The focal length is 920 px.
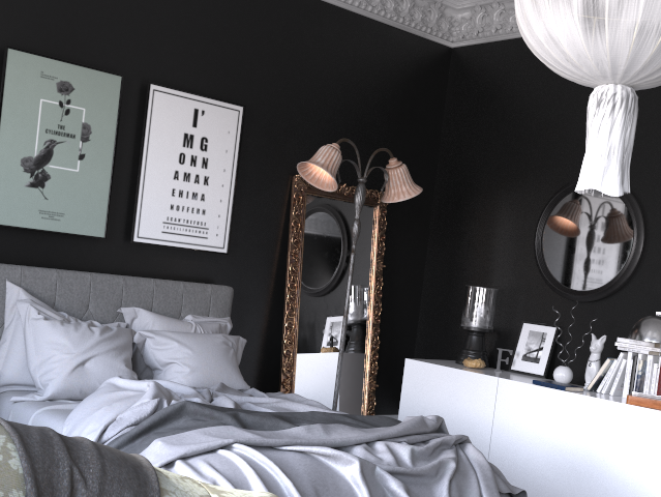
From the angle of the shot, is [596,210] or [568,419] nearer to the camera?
[568,419]

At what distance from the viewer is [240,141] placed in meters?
6.62

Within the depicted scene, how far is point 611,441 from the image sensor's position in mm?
5740

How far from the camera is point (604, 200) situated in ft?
22.0

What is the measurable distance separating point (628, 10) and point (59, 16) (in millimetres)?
3877

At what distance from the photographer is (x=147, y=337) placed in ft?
18.7

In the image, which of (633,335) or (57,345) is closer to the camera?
(57,345)

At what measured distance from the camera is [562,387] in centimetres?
607

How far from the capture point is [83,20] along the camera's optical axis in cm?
587

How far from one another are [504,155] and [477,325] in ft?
4.62

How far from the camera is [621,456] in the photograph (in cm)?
568

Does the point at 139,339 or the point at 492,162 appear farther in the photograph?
the point at 492,162

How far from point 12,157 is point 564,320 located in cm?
405

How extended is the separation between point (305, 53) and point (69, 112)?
2013mm

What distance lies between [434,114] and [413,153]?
16.6 inches

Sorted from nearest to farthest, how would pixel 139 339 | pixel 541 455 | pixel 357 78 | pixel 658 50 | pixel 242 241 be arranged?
1. pixel 658 50
2. pixel 139 339
3. pixel 541 455
4. pixel 242 241
5. pixel 357 78

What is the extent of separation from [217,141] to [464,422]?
2693 millimetres

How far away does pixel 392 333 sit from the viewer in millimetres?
7807

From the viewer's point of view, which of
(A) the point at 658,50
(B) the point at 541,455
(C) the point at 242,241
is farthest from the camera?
(C) the point at 242,241

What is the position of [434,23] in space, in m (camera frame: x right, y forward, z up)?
(0.87, 7.83, 1.87)

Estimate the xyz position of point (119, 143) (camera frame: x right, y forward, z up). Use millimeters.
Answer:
(-1393, 6070, 691)

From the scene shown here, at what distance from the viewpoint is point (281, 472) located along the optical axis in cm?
371

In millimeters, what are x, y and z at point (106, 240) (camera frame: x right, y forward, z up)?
(-1485, 6039, 51)
